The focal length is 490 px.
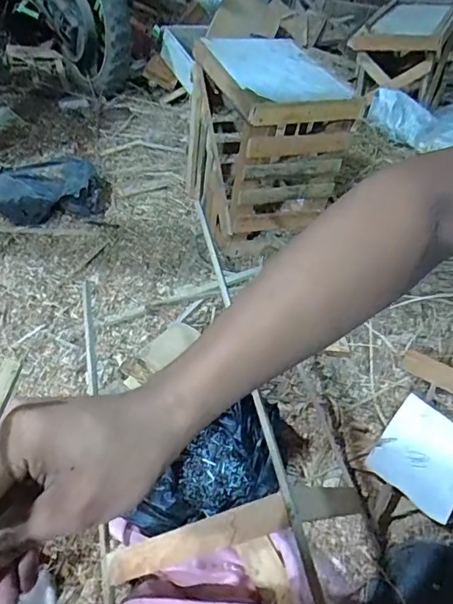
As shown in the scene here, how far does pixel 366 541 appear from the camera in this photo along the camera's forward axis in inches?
21.82

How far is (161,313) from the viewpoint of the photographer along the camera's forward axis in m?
0.780

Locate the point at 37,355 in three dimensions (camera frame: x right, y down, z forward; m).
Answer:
(-0.278, 0.078, 0.726)

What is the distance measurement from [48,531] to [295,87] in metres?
0.758

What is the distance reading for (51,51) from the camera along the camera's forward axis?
164.4 centimetres

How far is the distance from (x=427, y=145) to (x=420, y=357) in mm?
774

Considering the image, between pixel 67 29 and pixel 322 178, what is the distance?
103.0cm

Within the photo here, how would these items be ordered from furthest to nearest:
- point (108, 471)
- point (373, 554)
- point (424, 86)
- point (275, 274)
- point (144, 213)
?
point (424, 86) > point (144, 213) > point (373, 554) > point (275, 274) > point (108, 471)

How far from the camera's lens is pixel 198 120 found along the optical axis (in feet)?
2.938

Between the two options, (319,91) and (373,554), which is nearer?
(373,554)

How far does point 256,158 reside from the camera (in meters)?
0.778

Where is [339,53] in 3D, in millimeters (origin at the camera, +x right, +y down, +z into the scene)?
(385, -845, 1663)

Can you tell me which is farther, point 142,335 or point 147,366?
point 142,335

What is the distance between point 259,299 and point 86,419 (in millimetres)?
121

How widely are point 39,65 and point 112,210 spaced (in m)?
0.947

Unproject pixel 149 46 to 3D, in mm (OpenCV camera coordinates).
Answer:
(-243, -803, 1541)

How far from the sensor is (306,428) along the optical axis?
2.134ft

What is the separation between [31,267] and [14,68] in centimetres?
109.1

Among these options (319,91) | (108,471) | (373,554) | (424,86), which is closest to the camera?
(108,471)

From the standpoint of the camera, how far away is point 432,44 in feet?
4.333

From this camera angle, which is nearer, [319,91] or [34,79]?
[319,91]

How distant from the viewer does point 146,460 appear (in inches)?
10.39

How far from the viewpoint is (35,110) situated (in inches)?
54.94
